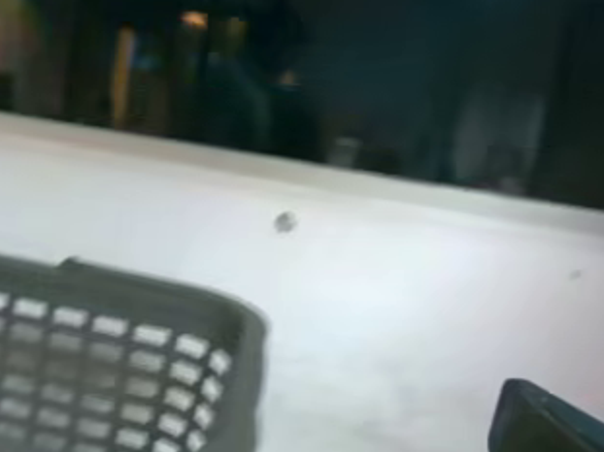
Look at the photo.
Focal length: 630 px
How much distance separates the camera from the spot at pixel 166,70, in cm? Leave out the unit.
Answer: 65.9
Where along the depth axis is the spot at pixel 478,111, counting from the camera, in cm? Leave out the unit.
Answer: 67.6
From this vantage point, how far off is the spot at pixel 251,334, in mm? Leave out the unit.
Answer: 455
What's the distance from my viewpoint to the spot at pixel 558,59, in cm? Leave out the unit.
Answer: 67.0
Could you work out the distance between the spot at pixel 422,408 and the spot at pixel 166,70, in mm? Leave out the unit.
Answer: 433
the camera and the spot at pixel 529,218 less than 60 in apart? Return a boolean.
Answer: true
